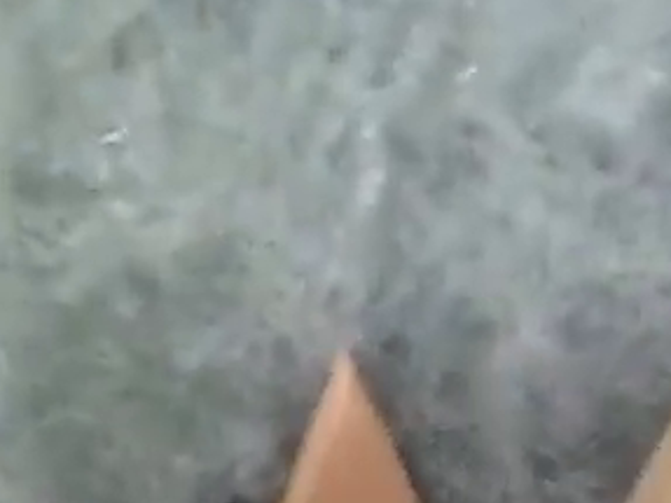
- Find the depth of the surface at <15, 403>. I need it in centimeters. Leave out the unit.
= 11.8
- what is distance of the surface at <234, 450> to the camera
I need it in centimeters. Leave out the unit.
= 11.8
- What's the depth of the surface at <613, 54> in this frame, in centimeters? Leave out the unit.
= 10.9
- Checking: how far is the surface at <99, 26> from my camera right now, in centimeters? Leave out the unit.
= 11.0
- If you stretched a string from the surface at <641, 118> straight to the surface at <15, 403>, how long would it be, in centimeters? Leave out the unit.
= 7.4
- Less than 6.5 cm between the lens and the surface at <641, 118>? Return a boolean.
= False
